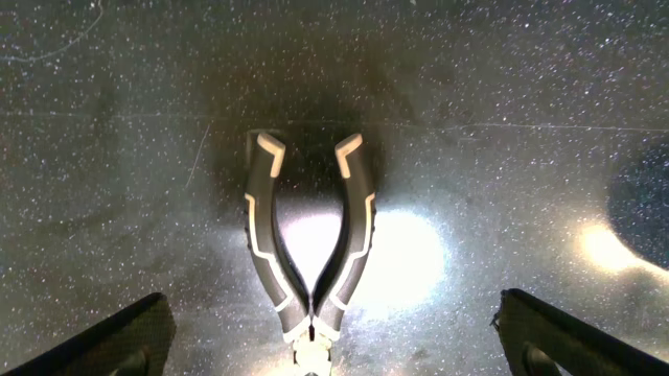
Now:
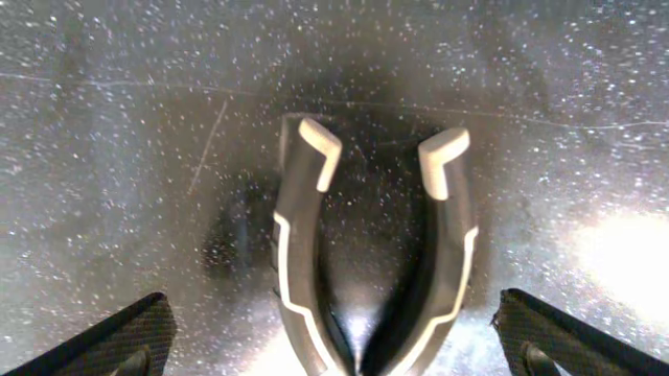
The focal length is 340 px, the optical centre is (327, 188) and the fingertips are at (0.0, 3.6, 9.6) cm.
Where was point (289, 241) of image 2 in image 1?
[255, 210]
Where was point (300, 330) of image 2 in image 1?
[266, 270]
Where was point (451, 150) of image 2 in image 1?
[350, 147]
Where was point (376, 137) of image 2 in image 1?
[308, 142]
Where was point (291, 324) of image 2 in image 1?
[260, 267]
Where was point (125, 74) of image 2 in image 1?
[141, 110]
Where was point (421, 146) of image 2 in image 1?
[336, 146]
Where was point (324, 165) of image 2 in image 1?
[273, 161]
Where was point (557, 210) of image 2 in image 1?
[430, 183]
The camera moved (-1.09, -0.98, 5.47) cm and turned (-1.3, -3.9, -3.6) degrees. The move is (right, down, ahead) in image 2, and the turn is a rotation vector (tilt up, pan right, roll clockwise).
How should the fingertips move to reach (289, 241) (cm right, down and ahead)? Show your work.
In image 1: (255, 210)
Lens distortion: small
Corrected for the turn = (255, 210) rotated by (1.3, 3.9, 3.6) degrees = (278, 198)
Shift in y = 198 - 241 = -43 px
Pixels from centre = 198 - 188 = 10 px
Depth = (focal length * move down - pixels from centre * move ahead) / shift = (340 * (-0.98) - 10 * 5.47) / (-43) = (-333.2 - 54.7) / (-43) = -387.9 / (-43) = 9.0 cm
Right of the camera = (x - centre x) * depth / focal length = (289 - 327) * 9.0 / 340 = -1.0 cm
Down from the camera = (y - centre y) * depth / focal length = (241 - 188) * 9.0 / 340 = 1.4 cm
Offset = (right, down, depth) - fingertips = (-1.0, 1.4, 9.0) - (0.0, 3.6, 9.6) = (-1.0, -2.2, -0.6) cm
Would the fingertips close on that exact spot? no
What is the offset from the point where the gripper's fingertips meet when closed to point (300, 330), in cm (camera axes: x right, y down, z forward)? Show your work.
In image 1: (266, 270)
Lens distortion: small
Corrected for the turn = (266, 270) rotated by (1.3, 3.9, 3.6) degrees = (285, 258)
Shift in y = 258 - 330 = -72 px
Pixels from centre = 258 - 188 = 70 px
Depth = (focal length * move down - pixels from centre * move ahead) / shift = (340 * (-0.98) - 70 * 5.47) / (-72) = (-333.2 - 382.9) / (-72) = -716.1 / (-72) = 9.9 cm
Right of the camera = (x - centre x) * depth / focal length = (300 - 327) * 9.9 / 340 = -0.8 cm
Down from the camera = (y - centre y) * depth / focal length = (330 - 188) * 9.9 / 340 = 4.1 cm
Offset = (right, down, depth) - fingertips = (-0.8, 4.1, 9.9) - (0.0, 3.6, 9.6) = (-0.8, 0.5, 0.3) cm
Would the fingertips close on that exact spot? yes
